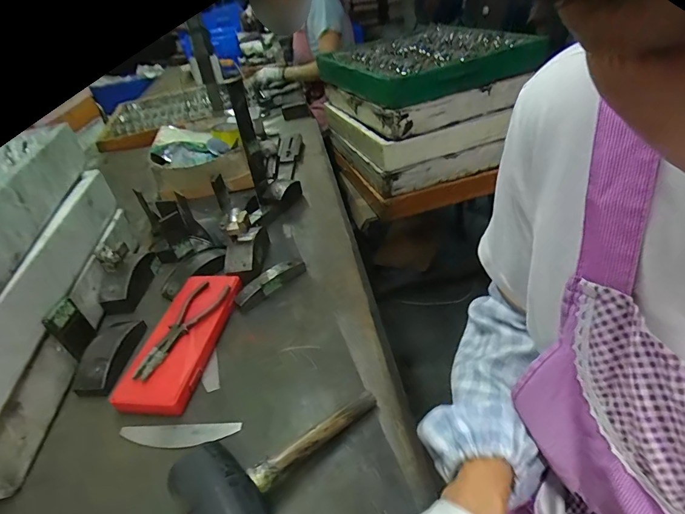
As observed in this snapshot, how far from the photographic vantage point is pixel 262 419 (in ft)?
1.65

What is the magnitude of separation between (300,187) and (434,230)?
0.90 meters

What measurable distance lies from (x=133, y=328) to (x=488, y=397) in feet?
1.76

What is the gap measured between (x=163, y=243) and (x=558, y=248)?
72.8 cm

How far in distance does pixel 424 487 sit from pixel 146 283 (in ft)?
1.92

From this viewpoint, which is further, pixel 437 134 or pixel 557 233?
pixel 437 134

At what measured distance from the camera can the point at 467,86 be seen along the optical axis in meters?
1.19

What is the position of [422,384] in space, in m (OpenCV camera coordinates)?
(0.300, 0.480, 1.509)

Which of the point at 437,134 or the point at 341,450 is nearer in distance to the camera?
the point at 341,450

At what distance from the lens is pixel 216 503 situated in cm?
36.6

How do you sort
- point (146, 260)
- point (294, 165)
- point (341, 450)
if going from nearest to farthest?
point (341, 450) < point (146, 260) < point (294, 165)

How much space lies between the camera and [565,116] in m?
0.23

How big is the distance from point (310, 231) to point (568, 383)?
2.186 feet

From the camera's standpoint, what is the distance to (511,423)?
0.964ft

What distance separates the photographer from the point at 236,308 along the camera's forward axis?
0.66 metres

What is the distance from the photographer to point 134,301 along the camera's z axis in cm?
71.6

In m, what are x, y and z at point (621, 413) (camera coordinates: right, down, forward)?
(0.156, 0.088, 0.225)

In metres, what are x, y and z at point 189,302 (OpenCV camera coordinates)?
(-0.252, 0.075, 0.661)

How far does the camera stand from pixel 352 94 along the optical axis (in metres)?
1.35

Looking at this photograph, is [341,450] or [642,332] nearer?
[642,332]

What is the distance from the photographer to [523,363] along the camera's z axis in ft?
1.15

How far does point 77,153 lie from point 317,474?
26.87 inches

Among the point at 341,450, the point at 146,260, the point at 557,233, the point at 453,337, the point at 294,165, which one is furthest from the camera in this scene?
the point at 453,337
